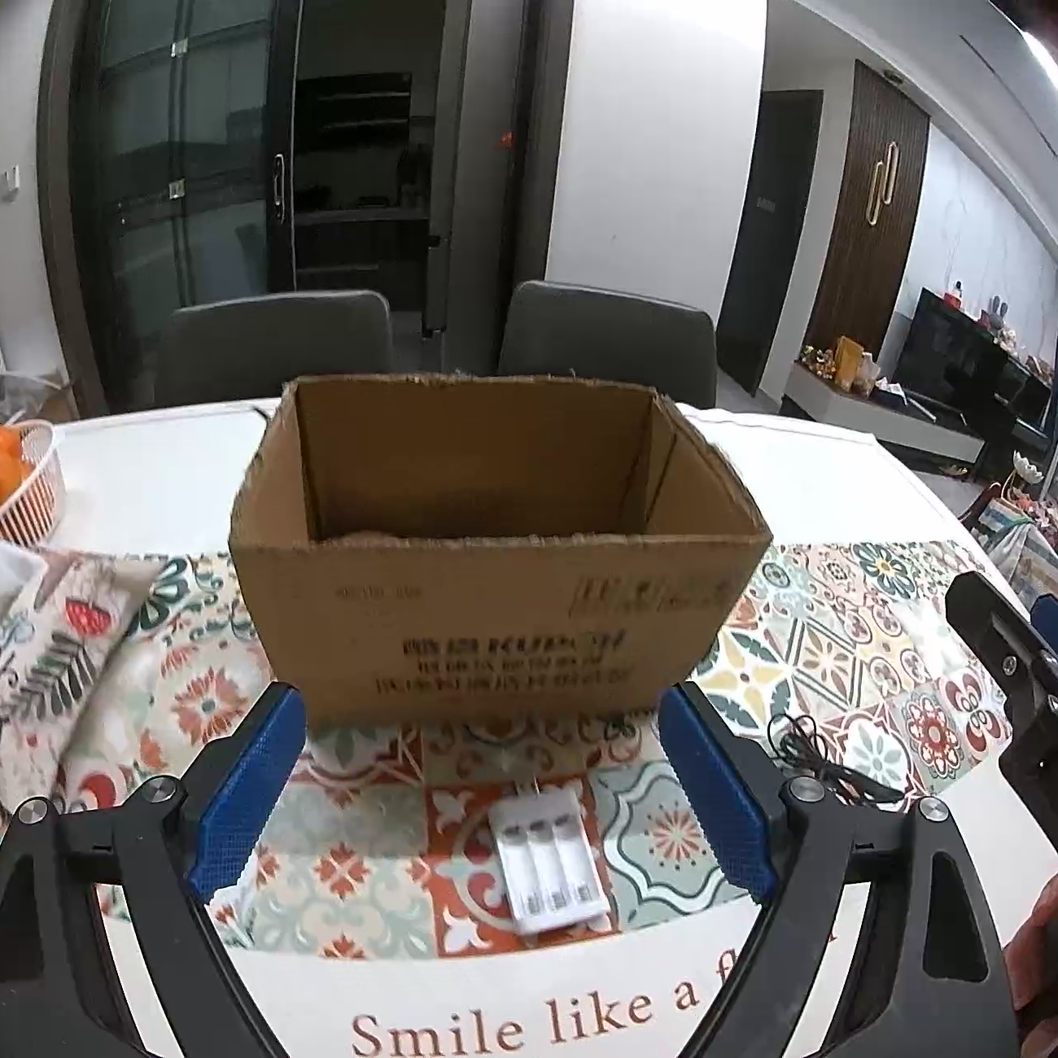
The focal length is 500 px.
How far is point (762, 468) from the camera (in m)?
0.541
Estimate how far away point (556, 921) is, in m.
0.187
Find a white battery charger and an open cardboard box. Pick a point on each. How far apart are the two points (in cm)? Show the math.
White battery charger: pixel (549, 859), depth ≈ 21.7 cm
Open cardboard box: pixel (500, 619), depth ≈ 20.7 cm
Difference in the image plane ≈ 13.0 cm
Depth difference = 21.7 - 20.7 = 1.0 cm
Distance = sqrt(difference in the image plane^2 + depth difference^2) = sqrt(13.0^2 + 1.0^2) = 13.0 cm
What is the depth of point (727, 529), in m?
0.228
